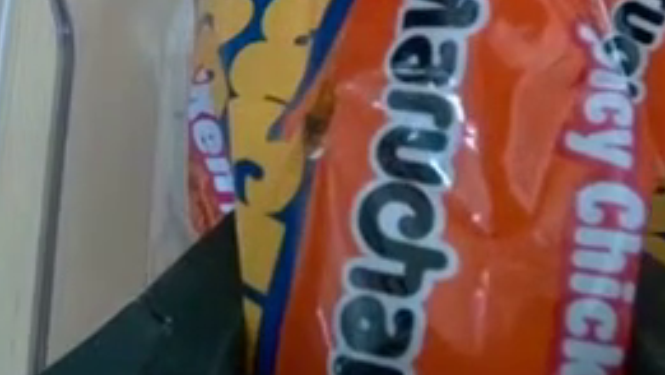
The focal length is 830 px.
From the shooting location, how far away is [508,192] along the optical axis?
6.9cm

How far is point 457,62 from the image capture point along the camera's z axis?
0.07 metres

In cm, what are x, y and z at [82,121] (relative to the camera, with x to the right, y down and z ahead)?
(-5.2, -1.4, 16.9)

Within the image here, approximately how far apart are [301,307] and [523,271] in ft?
0.06

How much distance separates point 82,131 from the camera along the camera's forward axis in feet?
0.55

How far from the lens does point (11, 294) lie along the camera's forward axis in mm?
160

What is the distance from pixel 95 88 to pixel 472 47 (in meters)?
0.12

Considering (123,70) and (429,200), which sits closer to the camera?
(429,200)

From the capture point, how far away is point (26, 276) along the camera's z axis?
0.16 meters

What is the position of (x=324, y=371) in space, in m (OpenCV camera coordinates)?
(-0.001, 0.015, 0.072)

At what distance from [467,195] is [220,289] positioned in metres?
0.03

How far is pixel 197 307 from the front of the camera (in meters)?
0.07

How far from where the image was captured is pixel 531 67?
0.07 m

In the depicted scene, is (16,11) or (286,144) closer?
(286,144)

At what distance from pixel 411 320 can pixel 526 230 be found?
0.01 m

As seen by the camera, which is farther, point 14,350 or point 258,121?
point 14,350

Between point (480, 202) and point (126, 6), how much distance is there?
0.12 m

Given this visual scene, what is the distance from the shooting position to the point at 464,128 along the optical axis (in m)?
0.07

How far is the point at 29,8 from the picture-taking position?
0.17m

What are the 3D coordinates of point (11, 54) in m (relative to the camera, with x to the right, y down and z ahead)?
(-0.067, -0.028, 0.168)

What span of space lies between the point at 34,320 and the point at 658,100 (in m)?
0.12
